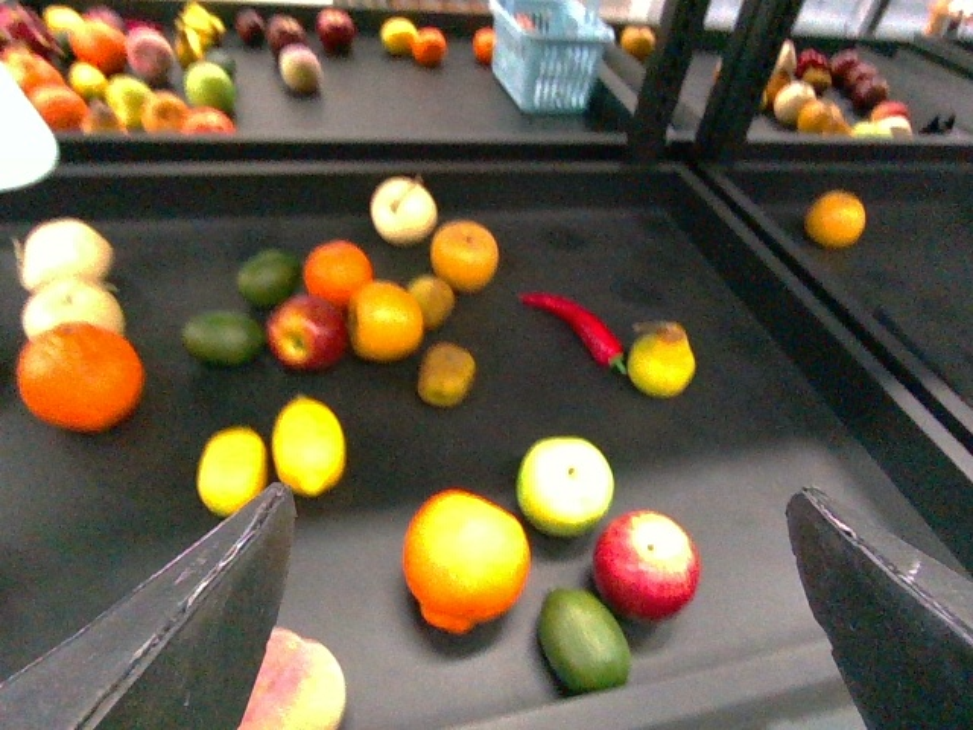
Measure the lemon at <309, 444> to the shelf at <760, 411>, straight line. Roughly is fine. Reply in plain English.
From the lemon at <309, 444> to the shelf at <760, 411> it is 0.50 m.
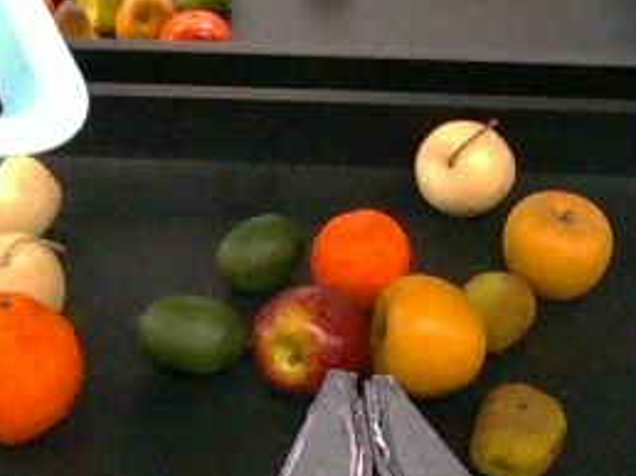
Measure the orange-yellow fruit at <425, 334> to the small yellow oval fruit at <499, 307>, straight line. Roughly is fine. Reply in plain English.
From the orange-yellow fruit at <425, 334> to the small yellow oval fruit at <499, 307> it is 0.09 m.
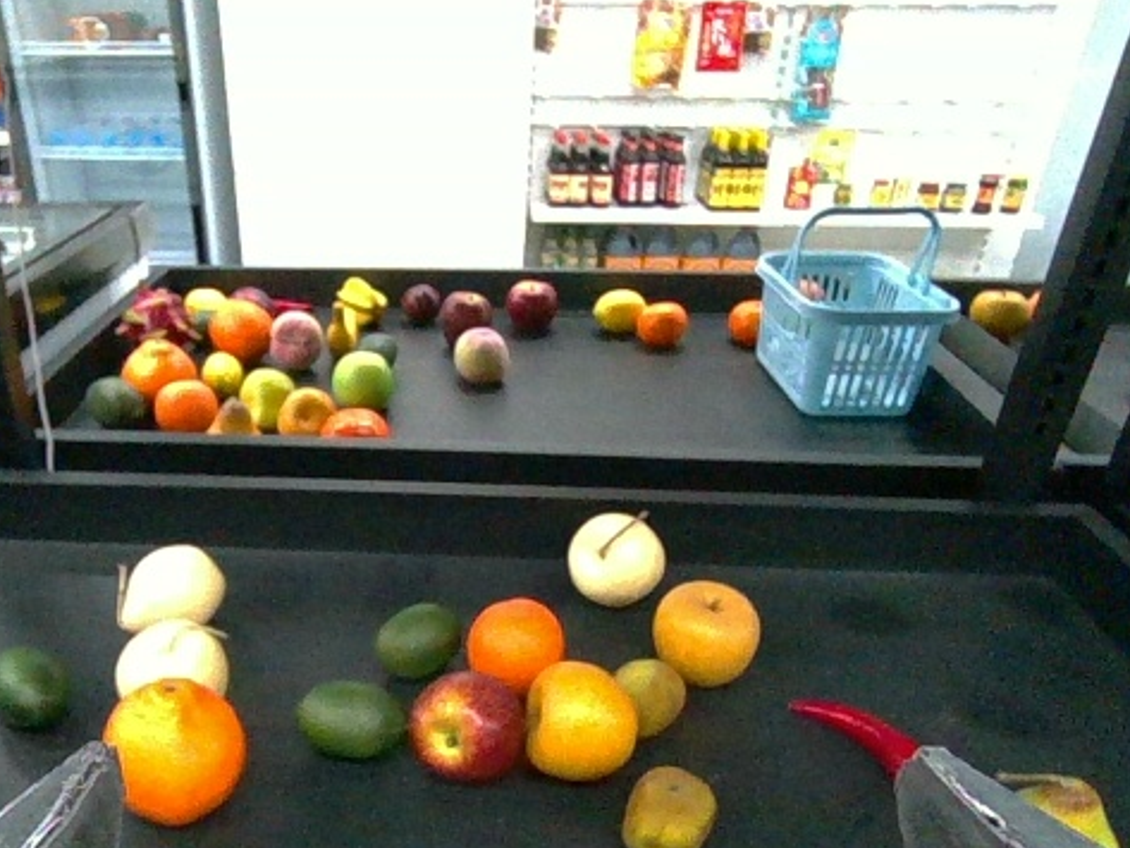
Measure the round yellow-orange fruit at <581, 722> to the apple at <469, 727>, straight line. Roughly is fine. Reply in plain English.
From the round yellow-orange fruit at <581, 722> to the apple at <469, 727> it is 0.08 m.
